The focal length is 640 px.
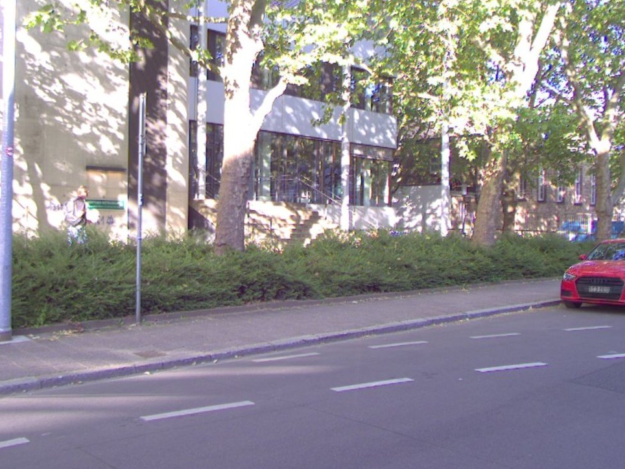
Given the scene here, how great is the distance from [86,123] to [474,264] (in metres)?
10.7

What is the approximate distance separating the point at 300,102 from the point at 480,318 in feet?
65.6

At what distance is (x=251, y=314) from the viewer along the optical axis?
1021 cm

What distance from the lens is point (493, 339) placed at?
9.39 metres

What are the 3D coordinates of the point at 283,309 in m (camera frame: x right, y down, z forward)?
(-0.51, 1.22, 10.99)

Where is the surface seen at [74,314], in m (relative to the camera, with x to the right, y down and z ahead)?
(-3.29, 1.08, 8.58)

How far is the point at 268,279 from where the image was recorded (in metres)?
11.2

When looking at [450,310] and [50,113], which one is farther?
[50,113]

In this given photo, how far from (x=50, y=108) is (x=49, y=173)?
165cm

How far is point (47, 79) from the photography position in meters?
16.1

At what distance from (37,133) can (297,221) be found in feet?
30.0

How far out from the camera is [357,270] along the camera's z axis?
13.2m

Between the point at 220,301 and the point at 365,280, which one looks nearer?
the point at 220,301

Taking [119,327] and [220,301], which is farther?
[220,301]

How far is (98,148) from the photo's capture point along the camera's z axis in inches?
680

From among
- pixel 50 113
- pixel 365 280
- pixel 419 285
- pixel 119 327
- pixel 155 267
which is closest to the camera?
pixel 119 327

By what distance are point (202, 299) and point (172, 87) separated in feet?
34.9

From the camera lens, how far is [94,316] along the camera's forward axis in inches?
345

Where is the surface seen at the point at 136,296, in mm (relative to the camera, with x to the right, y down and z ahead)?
(-2592, 877, 9249)

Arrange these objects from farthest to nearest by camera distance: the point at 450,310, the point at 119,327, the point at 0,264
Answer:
the point at 450,310 > the point at 119,327 > the point at 0,264

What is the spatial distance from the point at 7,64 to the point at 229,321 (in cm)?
459

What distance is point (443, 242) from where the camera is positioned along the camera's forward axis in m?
17.9

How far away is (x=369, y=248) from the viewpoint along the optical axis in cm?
1540
